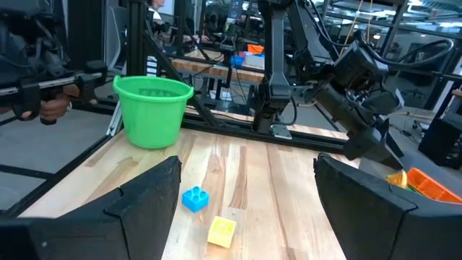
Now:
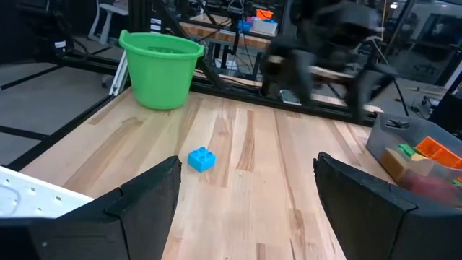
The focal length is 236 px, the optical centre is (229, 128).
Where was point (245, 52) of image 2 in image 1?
[238, 83]
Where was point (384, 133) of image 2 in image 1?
[372, 163]
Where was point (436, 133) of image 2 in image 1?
[421, 163]
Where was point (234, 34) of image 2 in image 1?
[227, 69]
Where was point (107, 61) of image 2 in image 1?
[105, 102]
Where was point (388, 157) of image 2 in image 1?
hidden
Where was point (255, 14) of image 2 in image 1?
[246, 49]
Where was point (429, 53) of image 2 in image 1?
[415, 79]
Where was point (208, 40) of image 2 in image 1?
[202, 74]
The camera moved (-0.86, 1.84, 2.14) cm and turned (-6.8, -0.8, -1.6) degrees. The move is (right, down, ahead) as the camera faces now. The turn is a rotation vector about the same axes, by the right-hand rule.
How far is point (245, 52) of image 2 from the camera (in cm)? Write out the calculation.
Match in image 1: (238, 83)
Lens distortion: small
Without the rotation = (238, 83) rotated by (6.8, 0.8, 1.6) degrees = (243, 53)
Parallax in x = 243 - 245 = -2 px, too small to triangulate
Depth by eye ≈ 161.0 cm
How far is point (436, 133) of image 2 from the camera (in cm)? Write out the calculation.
Match in image 1: (421, 163)
Lens distortion: small
Without the rotation = (421, 163) rotated by (6.8, 0.8, 1.6) degrees = (424, 140)
Parallax in x = 424 - 436 = -12 px
Pixels from centre = 424 - 229 = 195 px
Depth = (focal length · move right - pixels from centre · move ahead) / parallax = (236 · (-0.86) - 195 · 2.14) / (-12) = (-202.96 - 417.3) / (-12) = -620.26 / (-12) = 51.7 cm
